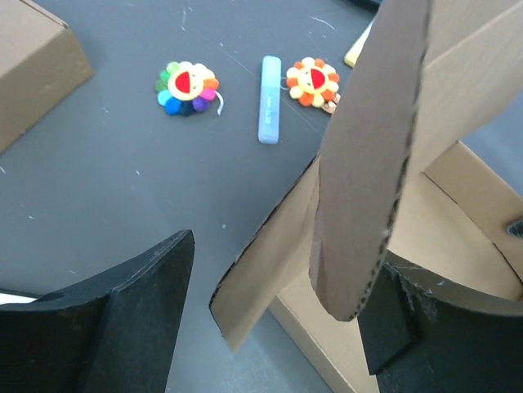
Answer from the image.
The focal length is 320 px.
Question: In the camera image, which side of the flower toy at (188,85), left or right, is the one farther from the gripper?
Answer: left

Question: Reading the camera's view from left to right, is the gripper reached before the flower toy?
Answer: no

